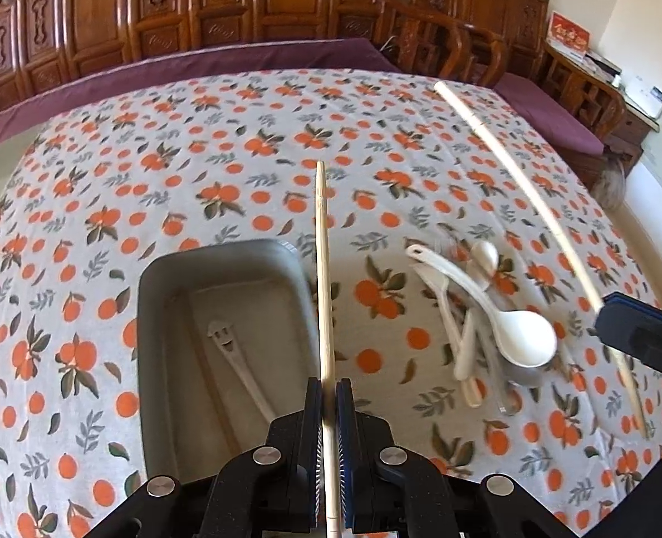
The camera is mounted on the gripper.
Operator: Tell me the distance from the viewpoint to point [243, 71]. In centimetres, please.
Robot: About 81.6 cm.
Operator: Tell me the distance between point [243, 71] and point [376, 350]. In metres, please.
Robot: About 0.870 m.
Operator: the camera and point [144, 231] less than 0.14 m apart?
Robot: No
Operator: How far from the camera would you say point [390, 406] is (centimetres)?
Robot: It's roughly 24.4 cm from the lens.
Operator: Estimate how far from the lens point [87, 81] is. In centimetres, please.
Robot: The depth is 82.0 cm.
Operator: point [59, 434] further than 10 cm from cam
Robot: Yes
